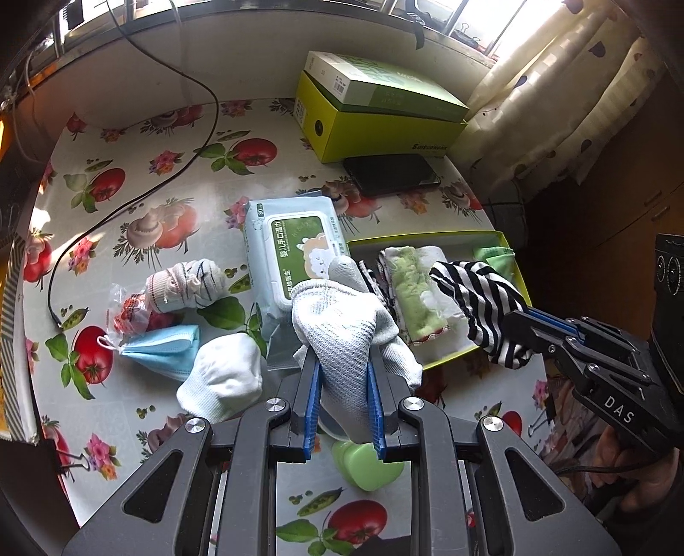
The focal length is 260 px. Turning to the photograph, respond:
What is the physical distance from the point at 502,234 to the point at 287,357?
38.0cm

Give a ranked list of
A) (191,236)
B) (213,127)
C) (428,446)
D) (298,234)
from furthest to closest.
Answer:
1. (213,127)
2. (191,236)
3. (298,234)
4. (428,446)

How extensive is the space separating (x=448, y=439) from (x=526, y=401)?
39.3cm

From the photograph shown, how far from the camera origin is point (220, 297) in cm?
26.0

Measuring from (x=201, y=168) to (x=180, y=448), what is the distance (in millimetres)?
369

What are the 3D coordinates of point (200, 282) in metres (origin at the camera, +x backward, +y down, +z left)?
(-0.223, -0.004, 0.132)

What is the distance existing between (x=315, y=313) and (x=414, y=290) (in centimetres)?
17.6

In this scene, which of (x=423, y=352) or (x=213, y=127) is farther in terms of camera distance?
(x=213, y=127)

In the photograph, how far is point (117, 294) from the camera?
0.209 m

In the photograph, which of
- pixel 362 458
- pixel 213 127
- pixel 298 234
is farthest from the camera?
pixel 213 127

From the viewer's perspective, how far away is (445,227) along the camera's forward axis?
1.264 ft

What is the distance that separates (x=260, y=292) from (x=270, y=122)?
13.02 inches

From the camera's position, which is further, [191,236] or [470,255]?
[470,255]

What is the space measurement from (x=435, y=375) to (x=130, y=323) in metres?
0.346

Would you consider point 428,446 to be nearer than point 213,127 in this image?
Yes

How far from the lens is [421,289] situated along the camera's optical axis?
285mm

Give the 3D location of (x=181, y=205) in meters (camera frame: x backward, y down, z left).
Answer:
(-0.284, -0.105, 0.205)

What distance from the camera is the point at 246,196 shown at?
0.312 metres

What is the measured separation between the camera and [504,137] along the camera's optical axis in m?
0.400

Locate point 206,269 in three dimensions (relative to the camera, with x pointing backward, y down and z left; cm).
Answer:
(-22.8, -1.7, 12.8)

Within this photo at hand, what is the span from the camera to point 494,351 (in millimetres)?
141

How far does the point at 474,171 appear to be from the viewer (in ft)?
1.697

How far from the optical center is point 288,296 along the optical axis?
212 millimetres
